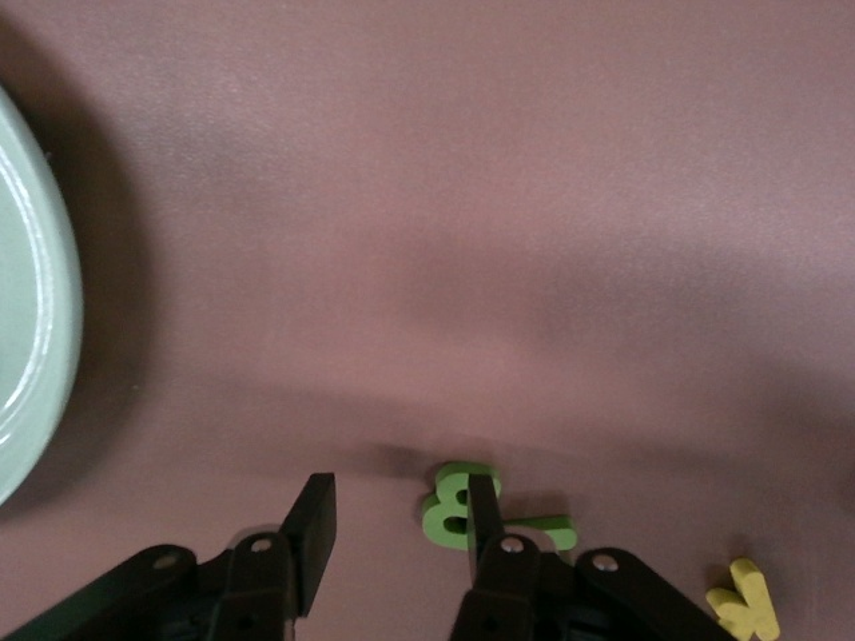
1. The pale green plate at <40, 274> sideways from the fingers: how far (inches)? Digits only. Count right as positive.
-3.9
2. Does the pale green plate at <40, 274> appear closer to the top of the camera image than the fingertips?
yes
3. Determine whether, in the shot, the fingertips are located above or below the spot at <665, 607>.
above
